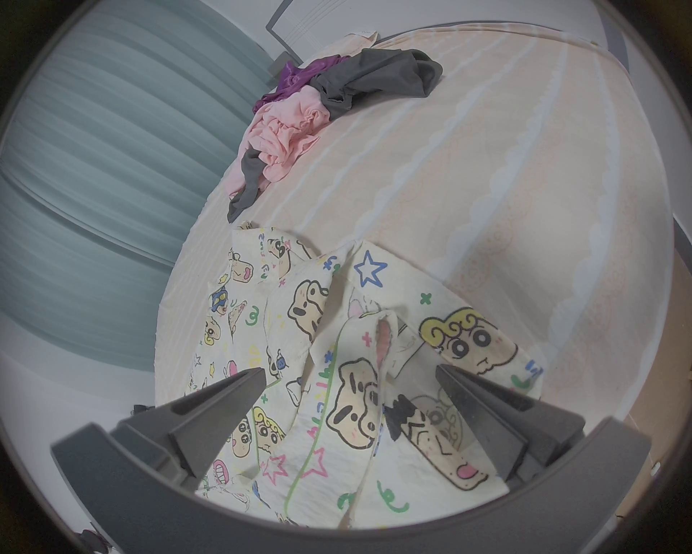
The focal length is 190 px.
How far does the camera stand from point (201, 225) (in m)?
0.695

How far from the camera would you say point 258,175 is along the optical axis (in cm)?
30.6

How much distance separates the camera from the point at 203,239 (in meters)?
0.550

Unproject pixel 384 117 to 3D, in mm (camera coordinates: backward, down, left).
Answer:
(-202, -216, -52)

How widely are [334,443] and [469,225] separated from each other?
0.545 ft

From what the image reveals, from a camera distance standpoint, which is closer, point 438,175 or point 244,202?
point 438,175

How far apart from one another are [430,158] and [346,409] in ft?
0.667

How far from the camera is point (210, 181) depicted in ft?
3.545

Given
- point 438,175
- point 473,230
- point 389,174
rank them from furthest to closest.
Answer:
point 389,174 > point 438,175 > point 473,230

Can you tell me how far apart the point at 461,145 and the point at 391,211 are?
3.57 inches

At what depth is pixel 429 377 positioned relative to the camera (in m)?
0.088

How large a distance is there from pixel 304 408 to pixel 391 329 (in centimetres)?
8.8

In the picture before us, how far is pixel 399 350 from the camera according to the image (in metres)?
0.101

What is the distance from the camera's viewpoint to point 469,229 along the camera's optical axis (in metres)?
0.107

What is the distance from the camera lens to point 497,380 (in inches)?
2.77

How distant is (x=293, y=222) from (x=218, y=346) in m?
0.212

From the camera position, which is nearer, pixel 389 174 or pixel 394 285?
pixel 394 285

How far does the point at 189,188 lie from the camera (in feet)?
3.327

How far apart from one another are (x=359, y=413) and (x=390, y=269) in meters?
0.088

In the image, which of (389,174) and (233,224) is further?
(233,224)

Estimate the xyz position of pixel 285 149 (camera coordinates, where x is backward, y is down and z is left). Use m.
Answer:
(-0.276, -0.221, 0.102)

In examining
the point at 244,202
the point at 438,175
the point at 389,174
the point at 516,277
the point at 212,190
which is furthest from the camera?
the point at 212,190

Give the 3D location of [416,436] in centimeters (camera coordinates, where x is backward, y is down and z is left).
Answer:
(-7.0, 7.8, -3.5)
